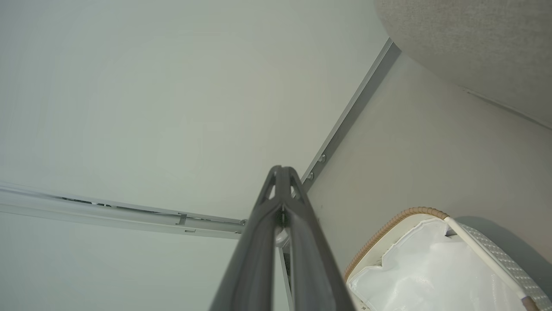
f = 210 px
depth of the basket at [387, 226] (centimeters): 37.8
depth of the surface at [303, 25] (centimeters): 53.7
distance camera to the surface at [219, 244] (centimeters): 78.0
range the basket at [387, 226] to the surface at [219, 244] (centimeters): 60.7
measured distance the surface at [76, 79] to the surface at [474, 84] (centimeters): 80.3
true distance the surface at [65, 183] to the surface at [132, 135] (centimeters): 32.1
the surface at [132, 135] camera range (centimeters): 63.3
